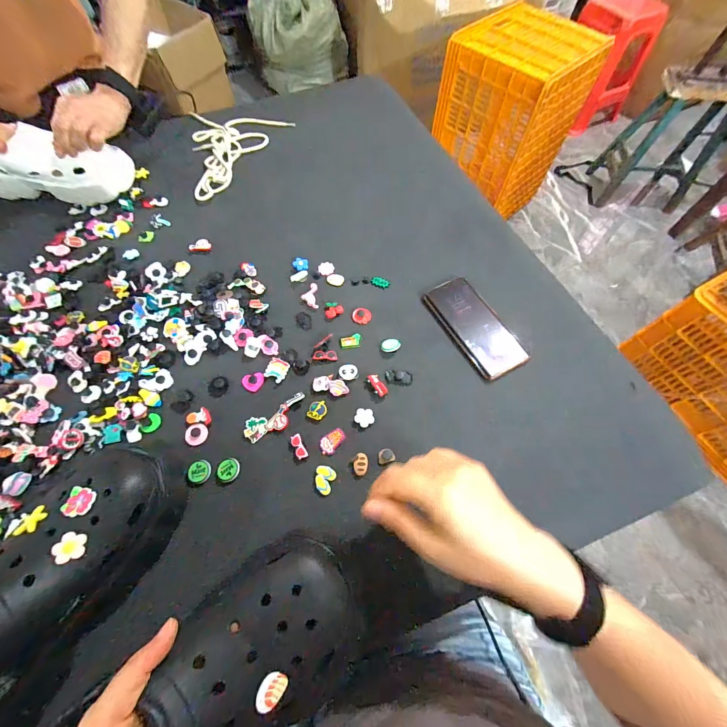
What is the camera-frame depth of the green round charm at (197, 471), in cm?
38.3
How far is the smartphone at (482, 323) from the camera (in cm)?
46.4
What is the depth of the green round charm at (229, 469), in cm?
38.3
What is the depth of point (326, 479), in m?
0.373
